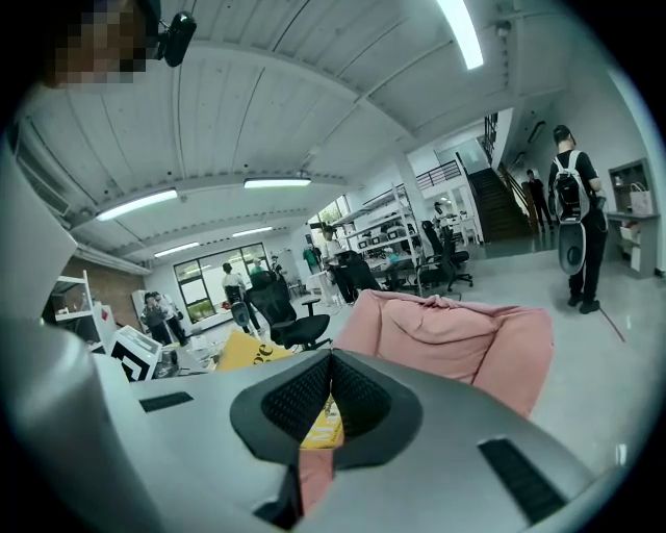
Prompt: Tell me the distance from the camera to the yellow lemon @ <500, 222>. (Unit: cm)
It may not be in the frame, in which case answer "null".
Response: null

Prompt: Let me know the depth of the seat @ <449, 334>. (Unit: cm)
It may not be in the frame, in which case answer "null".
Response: 31 cm

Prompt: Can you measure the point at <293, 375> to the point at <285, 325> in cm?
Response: 132 cm

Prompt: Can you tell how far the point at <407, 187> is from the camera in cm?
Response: 264 cm

